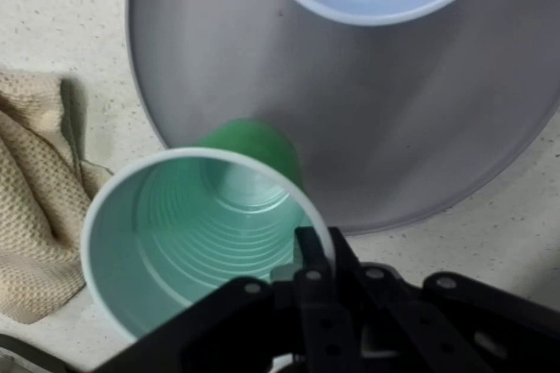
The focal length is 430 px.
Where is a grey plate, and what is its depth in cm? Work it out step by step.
Position in the image: (410, 105)
Edge pixels: (149, 116), (550, 116)
Size in pixels = 550 - 149 = 401 px
Physical size ~ 25.3 cm
Depth = focal length * physical size / size in pixels = 430 * 25.3 / 401 = 27.1 cm
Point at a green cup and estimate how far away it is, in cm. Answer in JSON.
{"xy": [158, 249], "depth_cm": 20.3}
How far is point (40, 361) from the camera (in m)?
0.450
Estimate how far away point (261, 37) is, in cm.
27.1
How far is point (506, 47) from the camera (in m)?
0.258
